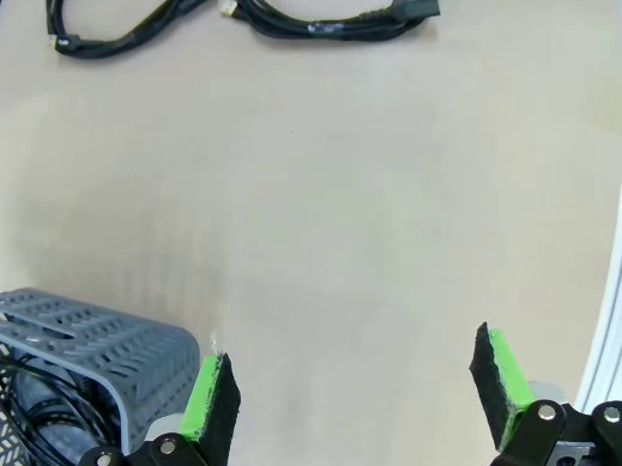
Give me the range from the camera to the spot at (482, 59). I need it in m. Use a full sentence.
The distance from the camera to the spot at (482, 59) is 0.282 meters.
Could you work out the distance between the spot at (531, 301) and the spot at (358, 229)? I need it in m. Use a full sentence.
The distance from the spot at (531, 301) to the spot at (358, 229) is 0.138 meters.
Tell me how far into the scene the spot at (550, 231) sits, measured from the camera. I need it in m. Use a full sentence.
Measured from the camera, the spot at (550, 231) is 0.283 meters away.
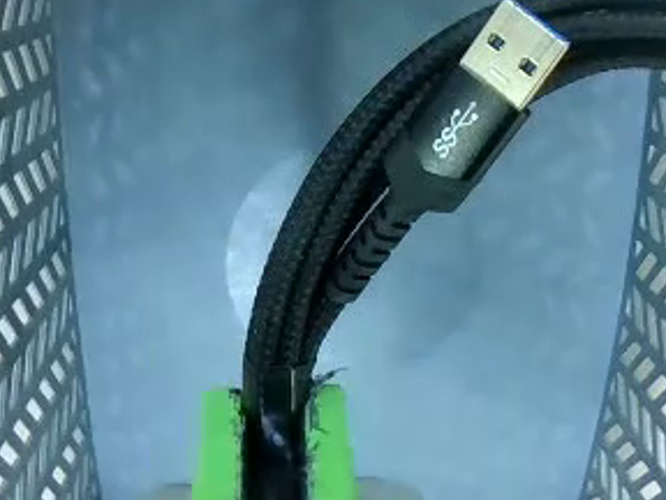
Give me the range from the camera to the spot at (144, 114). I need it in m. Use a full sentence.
The distance from the camera to the spot at (144, 114) is 0.267 meters.
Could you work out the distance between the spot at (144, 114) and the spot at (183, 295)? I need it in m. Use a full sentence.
The distance from the spot at (144, 114) to the spot at (183, 295) is 0.066 meters.
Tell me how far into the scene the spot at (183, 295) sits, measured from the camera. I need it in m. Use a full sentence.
Measured from the camera, the spot at (183, 295) is 0.292 meters away.
